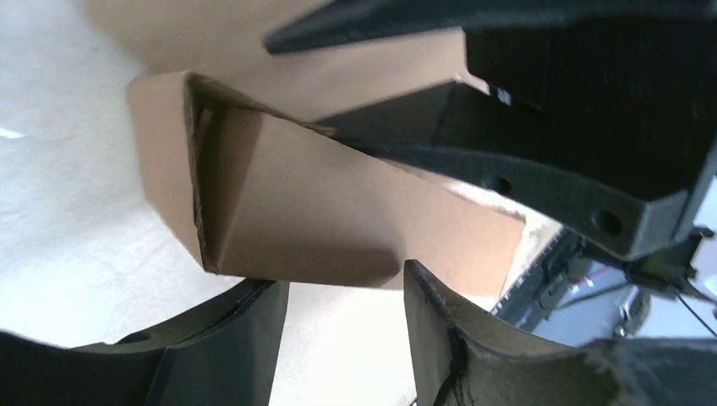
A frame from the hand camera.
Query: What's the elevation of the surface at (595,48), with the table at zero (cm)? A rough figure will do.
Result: 14 centimetres.
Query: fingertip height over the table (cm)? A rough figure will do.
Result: 8 centimetres.
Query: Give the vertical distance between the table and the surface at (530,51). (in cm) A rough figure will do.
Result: 12 centimetres.
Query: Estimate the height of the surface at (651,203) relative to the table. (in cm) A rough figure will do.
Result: 17 centimetres.
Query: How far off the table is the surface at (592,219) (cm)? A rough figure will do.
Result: 16 centimetres.
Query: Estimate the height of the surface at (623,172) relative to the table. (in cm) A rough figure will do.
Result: 16 centimetres.
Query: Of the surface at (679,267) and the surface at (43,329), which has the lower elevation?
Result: The surface at (43,329).
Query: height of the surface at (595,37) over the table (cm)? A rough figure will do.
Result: 14 centimetres.
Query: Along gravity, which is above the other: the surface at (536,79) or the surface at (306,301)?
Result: The surface at (536,79).
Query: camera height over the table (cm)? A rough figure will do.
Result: 19 centimetres.
